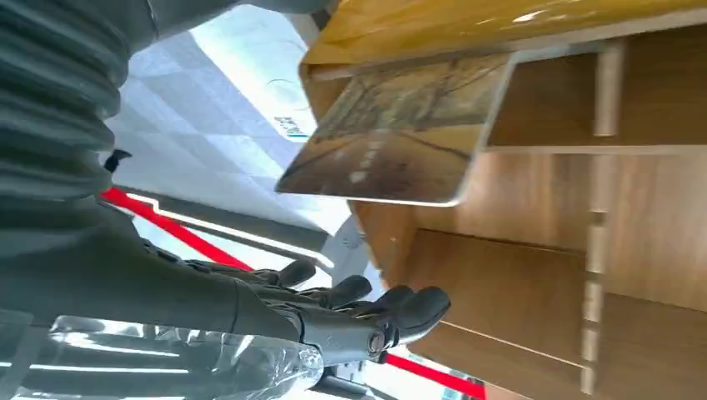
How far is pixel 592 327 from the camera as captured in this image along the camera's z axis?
0.138 m

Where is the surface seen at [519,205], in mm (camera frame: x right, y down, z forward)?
(83, 1, 179)

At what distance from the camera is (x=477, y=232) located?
20.5 centimetres

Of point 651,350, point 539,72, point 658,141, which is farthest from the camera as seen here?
point 651,350

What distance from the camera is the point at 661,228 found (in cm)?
14.9

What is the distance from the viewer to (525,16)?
95mm

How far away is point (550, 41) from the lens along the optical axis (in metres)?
0.090

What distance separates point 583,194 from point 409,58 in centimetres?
10.4

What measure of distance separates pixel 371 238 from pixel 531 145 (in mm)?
100

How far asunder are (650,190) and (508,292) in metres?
0.075

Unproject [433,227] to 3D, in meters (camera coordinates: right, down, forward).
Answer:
(0.049, 0.015, 0.221)

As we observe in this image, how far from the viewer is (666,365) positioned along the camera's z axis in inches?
6.19

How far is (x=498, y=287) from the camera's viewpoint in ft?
0.606

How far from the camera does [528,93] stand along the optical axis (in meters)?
0.119

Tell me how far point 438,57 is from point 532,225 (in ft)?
0.371

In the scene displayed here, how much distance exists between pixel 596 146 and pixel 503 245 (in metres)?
0.108

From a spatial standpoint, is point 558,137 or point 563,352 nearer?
point 558,137

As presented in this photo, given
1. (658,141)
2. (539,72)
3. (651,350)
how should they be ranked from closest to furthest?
(658,141)
(539,72)
(651,350)

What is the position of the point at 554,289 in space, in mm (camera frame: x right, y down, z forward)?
(96, 42, 172)

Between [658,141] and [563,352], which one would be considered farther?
[563,352]

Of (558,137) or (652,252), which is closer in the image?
(558,137)

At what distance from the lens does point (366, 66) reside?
123mm

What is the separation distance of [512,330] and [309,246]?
341.7cm
